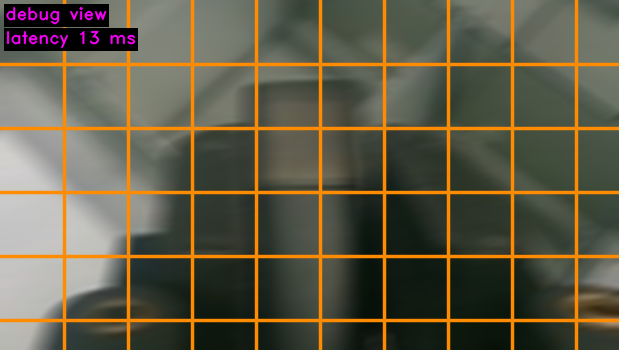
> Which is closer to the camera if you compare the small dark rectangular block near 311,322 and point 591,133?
the small dark rectangular block near 311,322
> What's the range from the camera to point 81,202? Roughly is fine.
0.19 meters
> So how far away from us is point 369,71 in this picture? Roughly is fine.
0.20 meters
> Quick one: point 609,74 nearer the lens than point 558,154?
no
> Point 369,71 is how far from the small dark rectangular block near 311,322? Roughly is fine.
0.12 meters
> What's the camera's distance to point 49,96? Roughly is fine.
0.20 meters
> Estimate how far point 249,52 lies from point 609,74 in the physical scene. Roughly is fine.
0.09 meters
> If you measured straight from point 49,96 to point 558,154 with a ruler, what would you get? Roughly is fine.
0.12 meters
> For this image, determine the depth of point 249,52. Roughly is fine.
0.21 meters
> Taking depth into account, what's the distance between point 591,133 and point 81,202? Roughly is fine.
0.12 meters
